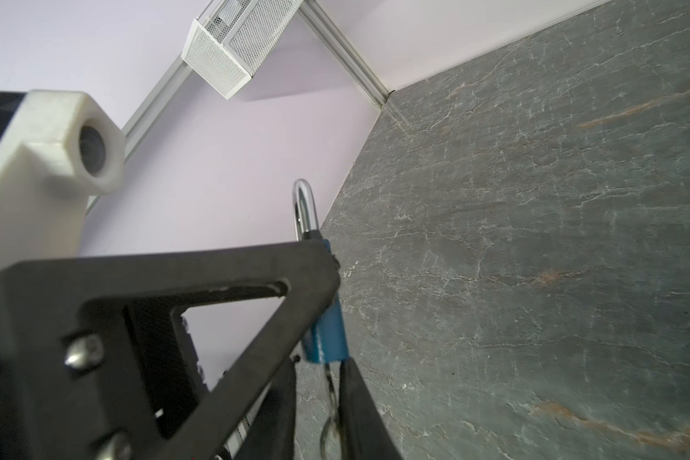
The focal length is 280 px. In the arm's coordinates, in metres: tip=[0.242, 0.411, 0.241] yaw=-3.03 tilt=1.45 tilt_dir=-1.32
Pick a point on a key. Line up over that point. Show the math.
Key: pixel (329, 383)
Spot straight below the gripper: (313, 373)
Offset right in the image: about 0.011 m
Offset up in the image: about -0.008 m
Image right, in the arm's axes = (cos(yaw), sin(yaw)) = (cos(-3.03), sin(-3.03)) = (-0.994, -0.111)
Image up, in the arm's axes = (-sin(yaw), cos(yaw)) = (0.111, -0.994)
Move = offset right * image right + offset up * image up = 0.011 * (-0.994, -0.111) + (-0.008) * (0.111, -0.994) = (-0.012, 0.007) m
New position = tip + move = (0.242, 0.411) + (-0.012, 0.007) = (0.230, 0.418) m
Length of the move = sqrt((-0.012)^2 + 0.007^2) = 0.014 m
Lined up before the move (within 0.02 m)? 0.014 < 0.02, so yes
